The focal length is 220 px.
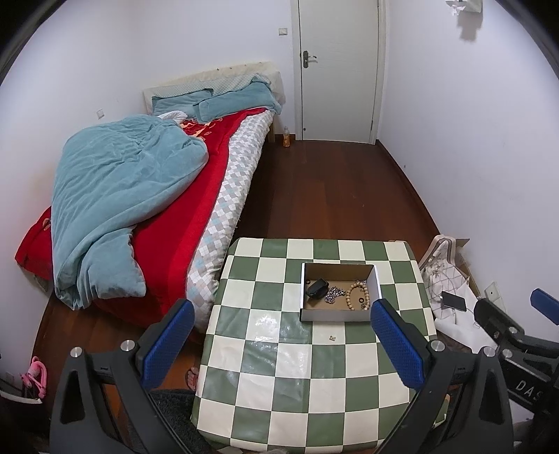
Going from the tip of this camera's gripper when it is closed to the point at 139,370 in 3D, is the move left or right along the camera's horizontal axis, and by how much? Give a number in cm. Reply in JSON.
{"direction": "left", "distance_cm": 5.5}

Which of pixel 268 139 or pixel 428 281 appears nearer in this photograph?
pixel 428 281

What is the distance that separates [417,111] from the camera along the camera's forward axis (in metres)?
1.209

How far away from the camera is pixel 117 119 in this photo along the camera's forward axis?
5.192ft

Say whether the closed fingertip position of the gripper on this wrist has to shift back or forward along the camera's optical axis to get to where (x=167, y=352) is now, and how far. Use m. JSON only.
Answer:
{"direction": "back", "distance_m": 0.054}

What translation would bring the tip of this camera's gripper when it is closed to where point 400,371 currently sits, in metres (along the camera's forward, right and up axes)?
(-0.060, 0.053, -0.025)

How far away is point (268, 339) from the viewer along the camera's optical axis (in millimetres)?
449

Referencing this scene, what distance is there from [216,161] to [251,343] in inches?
31.86

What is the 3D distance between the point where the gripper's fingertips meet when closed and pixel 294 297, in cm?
40.9

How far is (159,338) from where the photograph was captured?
0.075 metres

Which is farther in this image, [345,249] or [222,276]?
[345,249]

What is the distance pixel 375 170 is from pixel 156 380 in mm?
2078

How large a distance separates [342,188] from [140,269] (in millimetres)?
1480

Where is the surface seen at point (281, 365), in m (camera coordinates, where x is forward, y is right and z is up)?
(0.405, 0.000, -0.279)

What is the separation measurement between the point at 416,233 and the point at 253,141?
1221 millimetres

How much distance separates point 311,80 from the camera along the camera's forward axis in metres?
1.747

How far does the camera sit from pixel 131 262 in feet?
1.578

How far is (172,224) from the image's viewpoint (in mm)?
645

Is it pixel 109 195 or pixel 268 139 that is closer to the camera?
pixel 109 195

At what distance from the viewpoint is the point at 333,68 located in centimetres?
161.3

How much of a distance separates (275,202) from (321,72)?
4.871 ft

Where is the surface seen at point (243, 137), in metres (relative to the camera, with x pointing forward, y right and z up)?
(1.191, -0.231, 0.603)

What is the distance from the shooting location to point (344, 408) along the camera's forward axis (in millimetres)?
326

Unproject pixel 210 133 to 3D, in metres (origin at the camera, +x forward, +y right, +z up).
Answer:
(1.306, -0.491, 0.717)

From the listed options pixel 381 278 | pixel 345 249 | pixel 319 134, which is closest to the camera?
pixel 381 278

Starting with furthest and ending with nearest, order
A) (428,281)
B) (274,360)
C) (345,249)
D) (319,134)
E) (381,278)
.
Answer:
(319,134)
(428,281)
(345,249)
(381,278)
(274,360)
